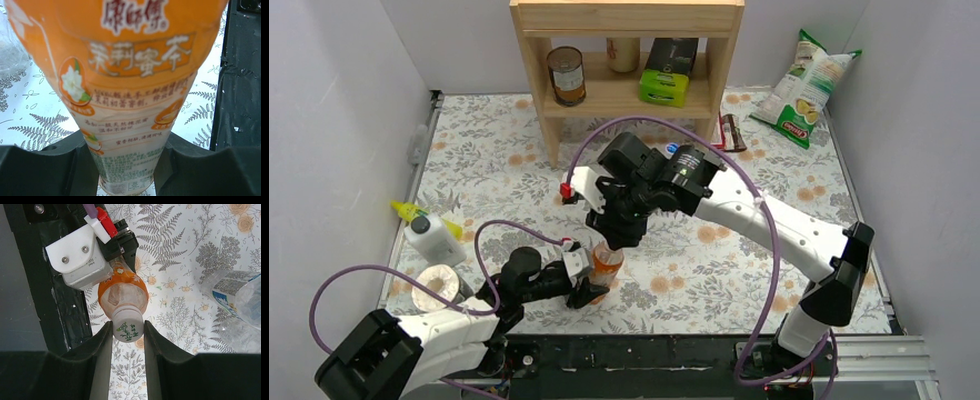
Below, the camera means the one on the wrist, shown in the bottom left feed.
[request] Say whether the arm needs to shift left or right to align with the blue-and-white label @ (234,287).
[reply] right
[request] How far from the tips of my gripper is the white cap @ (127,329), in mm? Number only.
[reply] 8
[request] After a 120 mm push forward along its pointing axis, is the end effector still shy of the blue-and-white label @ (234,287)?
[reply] No.
